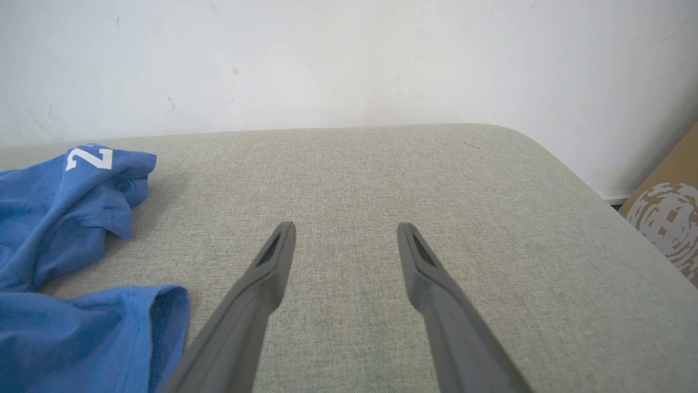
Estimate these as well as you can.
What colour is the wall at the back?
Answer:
White
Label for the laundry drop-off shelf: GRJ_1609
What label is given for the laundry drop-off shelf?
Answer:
GRJ_1609
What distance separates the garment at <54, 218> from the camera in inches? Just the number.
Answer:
6.4
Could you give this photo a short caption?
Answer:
Blue garment on a fabric-covered surface
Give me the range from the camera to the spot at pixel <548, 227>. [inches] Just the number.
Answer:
8.9
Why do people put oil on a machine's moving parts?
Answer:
Oil reduces friction and wear so the parts move smoothly.
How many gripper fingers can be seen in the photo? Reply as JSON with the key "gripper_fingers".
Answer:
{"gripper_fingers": 2}
